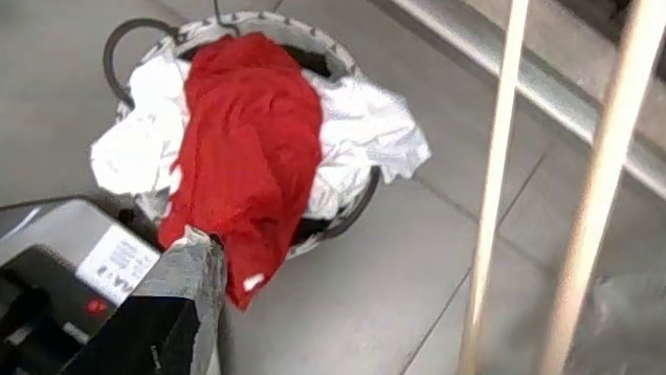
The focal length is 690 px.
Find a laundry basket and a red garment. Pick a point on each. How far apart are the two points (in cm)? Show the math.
Laundry basket: pixel (314, 49), depth ~ 106.2 cm
Red garment: pixel (248, 159), depth ~ 98.1 cm
Gap in the image plane ~ 20.2 cm
Depth gap = 106.2 - 98.1 = 8.1 cm
Straight-line distance = sqrt(gap in the image plane**2 + depth gap**2) = sqrt(20.2**2 + 8.1**2) = 21.8 cm
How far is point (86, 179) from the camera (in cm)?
132.4
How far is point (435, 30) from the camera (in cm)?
134.9
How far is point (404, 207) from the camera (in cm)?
141.4
